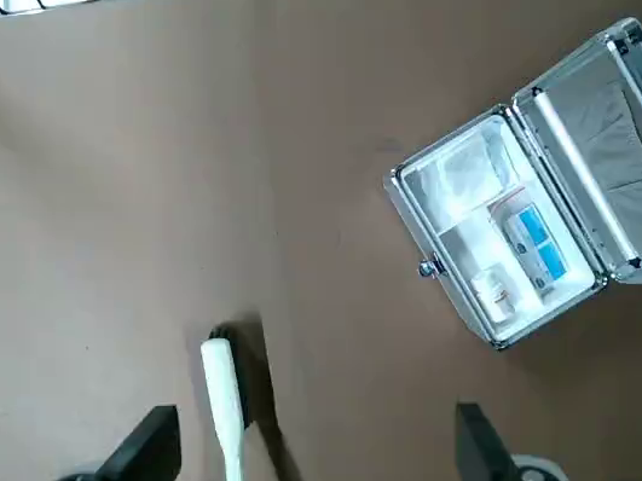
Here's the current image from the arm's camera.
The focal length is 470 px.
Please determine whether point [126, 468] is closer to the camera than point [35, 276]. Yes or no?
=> yes
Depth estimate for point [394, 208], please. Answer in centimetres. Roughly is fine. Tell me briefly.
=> About 65 centimeters.
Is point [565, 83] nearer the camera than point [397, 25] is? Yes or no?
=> yes
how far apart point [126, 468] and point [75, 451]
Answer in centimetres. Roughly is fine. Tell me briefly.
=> Looks like 69 centimeters.
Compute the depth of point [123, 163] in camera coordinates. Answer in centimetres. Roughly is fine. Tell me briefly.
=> Estimated at 67 centimeters.
